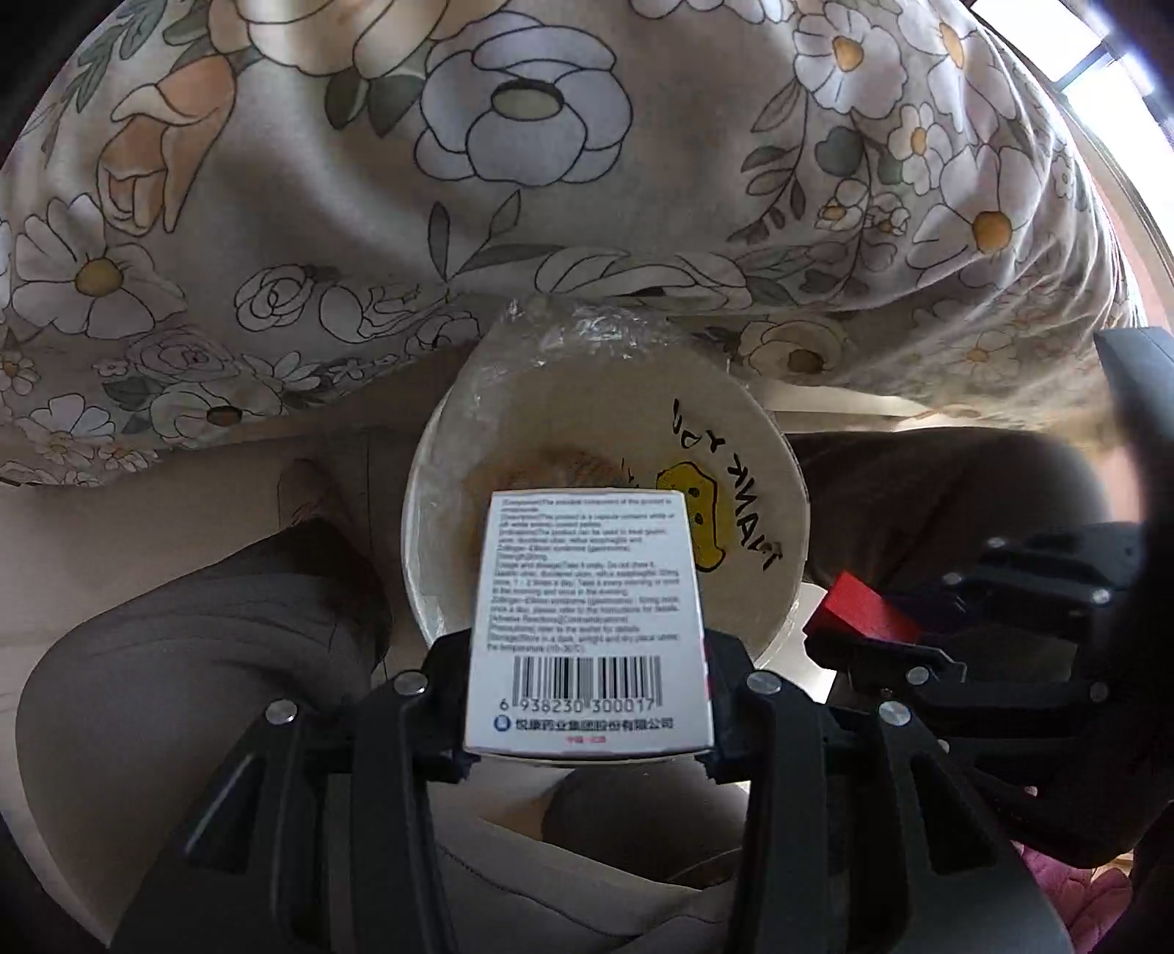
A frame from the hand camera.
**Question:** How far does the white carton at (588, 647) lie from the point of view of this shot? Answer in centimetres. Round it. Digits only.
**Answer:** 7

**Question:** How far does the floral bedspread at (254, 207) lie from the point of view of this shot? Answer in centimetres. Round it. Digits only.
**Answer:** 7

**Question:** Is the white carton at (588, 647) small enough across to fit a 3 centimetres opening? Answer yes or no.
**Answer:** no

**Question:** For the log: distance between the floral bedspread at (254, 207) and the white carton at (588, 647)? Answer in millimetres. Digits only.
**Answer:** 125

